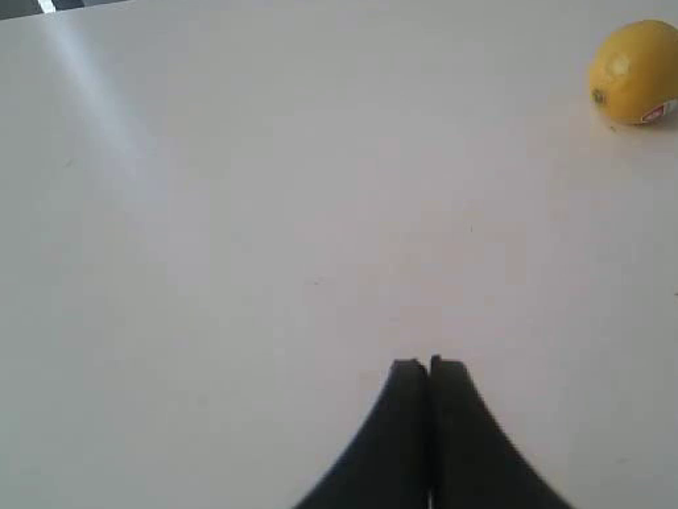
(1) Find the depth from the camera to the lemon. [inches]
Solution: Measured from the camera, the lemon is 14.2 in away.
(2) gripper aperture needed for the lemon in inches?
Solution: The lemon is roughly 2.1 in across.
